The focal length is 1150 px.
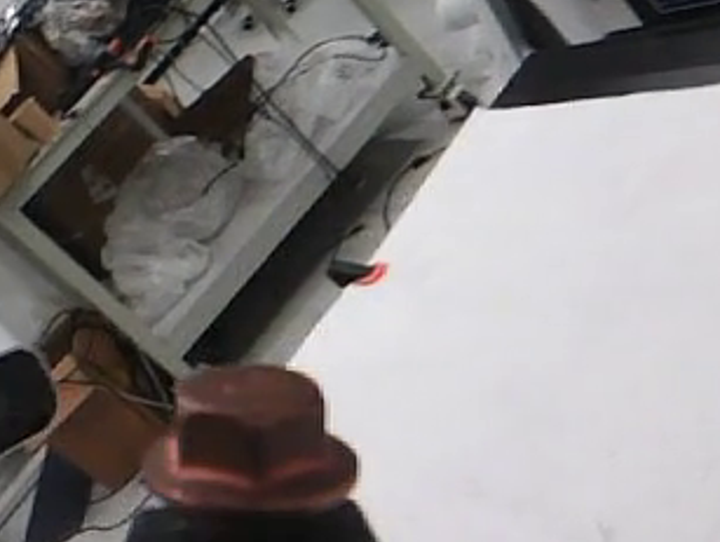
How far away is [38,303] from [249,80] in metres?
0.783

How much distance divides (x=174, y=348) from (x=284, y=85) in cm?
70.2

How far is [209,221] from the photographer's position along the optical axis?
9.090ft

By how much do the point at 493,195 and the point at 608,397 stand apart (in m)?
0.249

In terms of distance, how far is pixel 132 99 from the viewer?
295.9cm

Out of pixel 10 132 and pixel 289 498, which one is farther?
pixel 10 132

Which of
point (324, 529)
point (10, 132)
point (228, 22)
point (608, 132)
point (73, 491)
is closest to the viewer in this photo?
point (324, 529)

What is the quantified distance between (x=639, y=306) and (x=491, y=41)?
105.5cm

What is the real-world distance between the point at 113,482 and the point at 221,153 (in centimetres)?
84.8

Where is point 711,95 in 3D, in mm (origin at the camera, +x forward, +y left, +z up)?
(701, -204, 103)

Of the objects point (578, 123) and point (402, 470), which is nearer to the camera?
point (402, 470)

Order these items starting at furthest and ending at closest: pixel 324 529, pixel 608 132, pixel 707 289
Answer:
pixel 608 132
pixel 707 289
pixel 324 529

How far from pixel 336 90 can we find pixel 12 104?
0.786 meters

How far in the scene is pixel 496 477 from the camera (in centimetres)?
58.7

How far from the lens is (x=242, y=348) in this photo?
2743mm

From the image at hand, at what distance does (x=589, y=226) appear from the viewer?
0.689 meters

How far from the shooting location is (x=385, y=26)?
2.766 meters

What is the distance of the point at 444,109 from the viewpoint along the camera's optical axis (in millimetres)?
2866

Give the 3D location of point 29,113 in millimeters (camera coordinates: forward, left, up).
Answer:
(2358, 692, 330)

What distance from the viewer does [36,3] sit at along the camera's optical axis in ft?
8.315

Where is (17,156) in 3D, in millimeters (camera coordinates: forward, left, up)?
(2329, 709, 239)

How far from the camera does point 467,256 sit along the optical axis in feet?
2.486

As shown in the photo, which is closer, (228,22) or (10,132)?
(10,132)
